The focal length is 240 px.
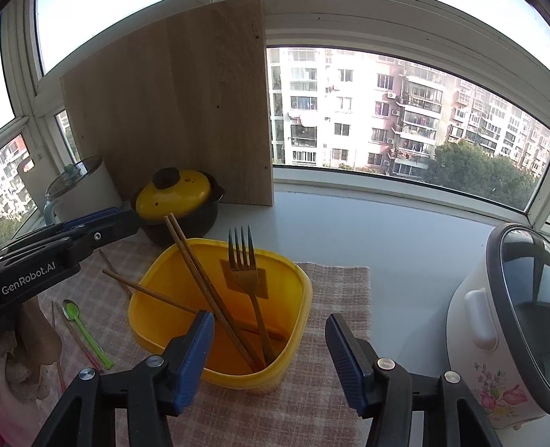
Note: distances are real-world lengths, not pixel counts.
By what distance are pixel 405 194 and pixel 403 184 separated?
30 millimetres

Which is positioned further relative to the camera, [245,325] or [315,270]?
[315,270]

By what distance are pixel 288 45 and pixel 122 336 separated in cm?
58.2

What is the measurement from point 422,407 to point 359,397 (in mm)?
25

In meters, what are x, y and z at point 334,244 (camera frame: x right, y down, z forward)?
(0.103, 0.035, 0.410)

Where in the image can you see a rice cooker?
(516, 324)

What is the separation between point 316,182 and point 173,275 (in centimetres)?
39.1

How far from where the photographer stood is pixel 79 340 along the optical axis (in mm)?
269

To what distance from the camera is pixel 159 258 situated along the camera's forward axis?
8.41 inches

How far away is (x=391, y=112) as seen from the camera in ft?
1.405

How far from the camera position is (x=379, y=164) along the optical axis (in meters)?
0.513

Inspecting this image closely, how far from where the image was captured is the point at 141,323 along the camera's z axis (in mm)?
175

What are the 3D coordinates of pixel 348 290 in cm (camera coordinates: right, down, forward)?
(10.8, 9.5, 33.1)

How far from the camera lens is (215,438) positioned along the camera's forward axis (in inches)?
7.34

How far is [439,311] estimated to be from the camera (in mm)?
293

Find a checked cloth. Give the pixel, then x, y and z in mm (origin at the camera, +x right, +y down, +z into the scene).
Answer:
(264,430), at (-9, 227, 195)

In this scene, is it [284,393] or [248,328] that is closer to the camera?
[284,393]

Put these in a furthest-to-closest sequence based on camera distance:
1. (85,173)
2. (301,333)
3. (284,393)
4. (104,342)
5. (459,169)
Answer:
(459,169), (85,173), (104,342), (284,393), (301,333)

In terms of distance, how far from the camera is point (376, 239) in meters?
0.414
